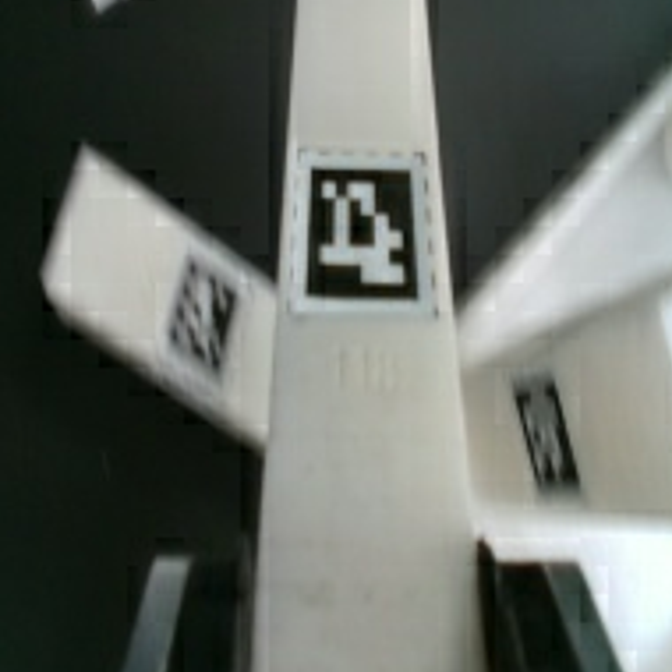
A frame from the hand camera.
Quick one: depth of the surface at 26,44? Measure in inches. 8.4in.
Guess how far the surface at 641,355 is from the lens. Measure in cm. 13.2cm.
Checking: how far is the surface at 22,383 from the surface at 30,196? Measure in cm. 4.0cm.
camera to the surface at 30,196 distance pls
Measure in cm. 20.9cm.
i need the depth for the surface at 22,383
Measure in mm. 204mm.
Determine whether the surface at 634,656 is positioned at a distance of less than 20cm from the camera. No.
